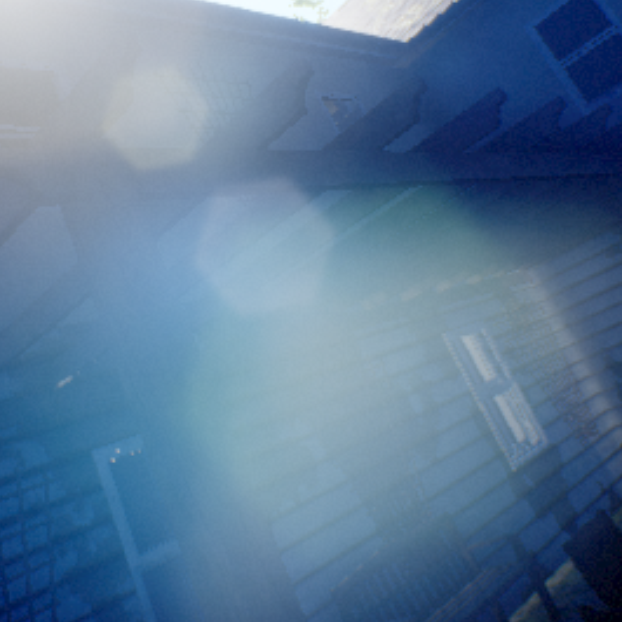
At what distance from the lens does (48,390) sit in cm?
524

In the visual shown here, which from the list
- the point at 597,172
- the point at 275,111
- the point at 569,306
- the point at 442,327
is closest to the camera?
the point at 275,111

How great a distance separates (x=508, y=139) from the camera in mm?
4649

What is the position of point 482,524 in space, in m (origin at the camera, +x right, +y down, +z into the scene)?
(1.61, 2.01, 8.23)

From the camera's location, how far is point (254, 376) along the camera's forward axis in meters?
6.82

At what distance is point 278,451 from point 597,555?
2.89m

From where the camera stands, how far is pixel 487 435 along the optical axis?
8995mm

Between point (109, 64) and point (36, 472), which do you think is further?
point (36, 472)

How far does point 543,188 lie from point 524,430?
471cm

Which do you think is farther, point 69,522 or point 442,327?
point 442,327

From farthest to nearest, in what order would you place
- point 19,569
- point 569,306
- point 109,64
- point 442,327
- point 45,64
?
1. point 569,306
2. point 442,327
3. point 45,64
4. point 19,569
5. point 109,64

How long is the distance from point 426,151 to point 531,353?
6941 mm

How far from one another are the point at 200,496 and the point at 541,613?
646 centimetres

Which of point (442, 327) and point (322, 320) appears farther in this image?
point (442, 327)

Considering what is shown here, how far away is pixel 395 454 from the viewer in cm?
774

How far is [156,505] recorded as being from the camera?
593cm

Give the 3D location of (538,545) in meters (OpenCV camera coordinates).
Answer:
(2.26, 2.31, 8.75)

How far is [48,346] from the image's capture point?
5.43m

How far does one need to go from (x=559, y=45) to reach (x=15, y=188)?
19.3 m

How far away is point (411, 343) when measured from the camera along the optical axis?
8.77m

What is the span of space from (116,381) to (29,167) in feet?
12.7

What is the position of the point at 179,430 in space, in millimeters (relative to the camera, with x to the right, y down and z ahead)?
(-337, 288, 1931)

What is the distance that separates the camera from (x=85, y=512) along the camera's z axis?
5.17 m
